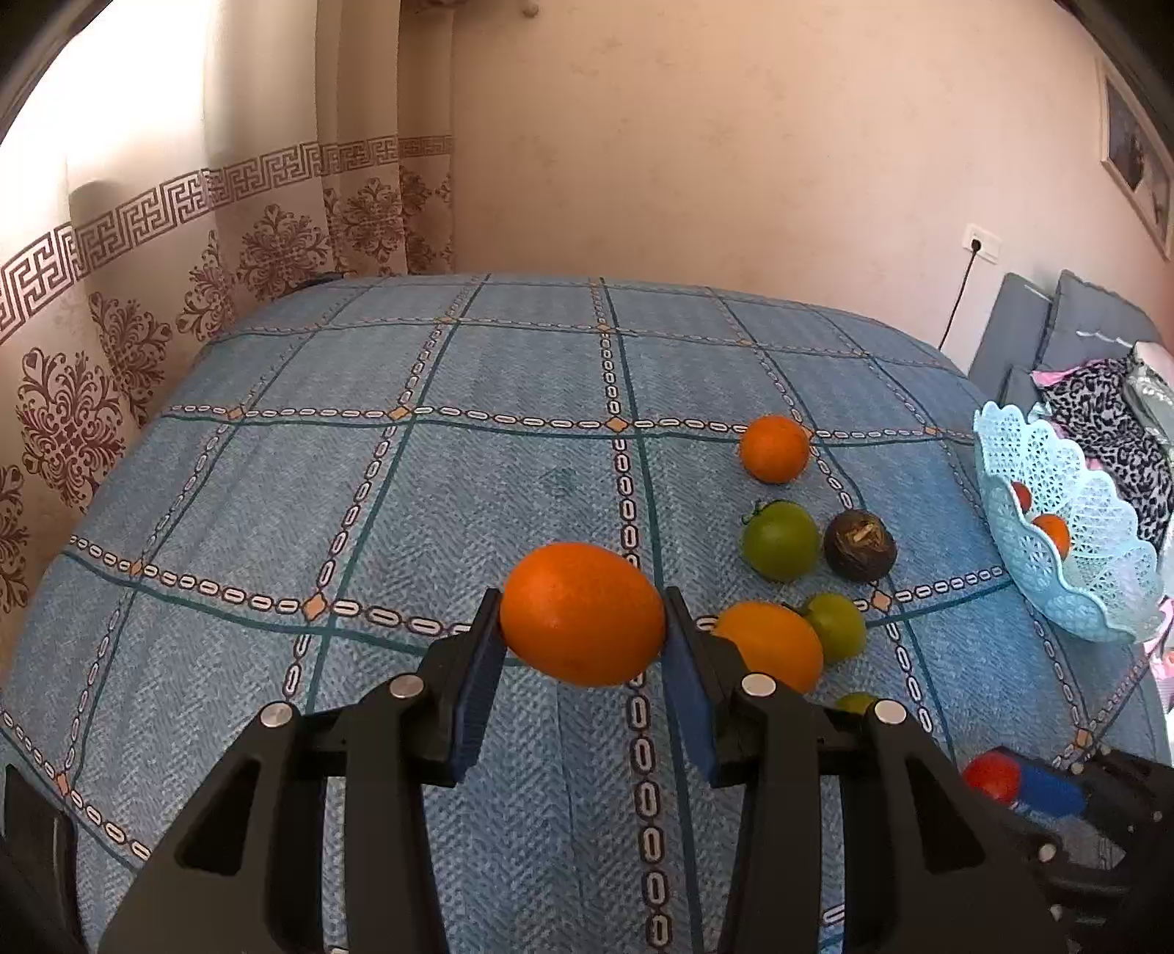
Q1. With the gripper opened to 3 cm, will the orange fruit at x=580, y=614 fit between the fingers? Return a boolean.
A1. False

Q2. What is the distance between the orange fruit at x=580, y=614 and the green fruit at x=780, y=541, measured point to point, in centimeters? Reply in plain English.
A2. From the orange fruit at x=580, y=614 to the green fruit at x=780, y=541 it is 11.2 cm.

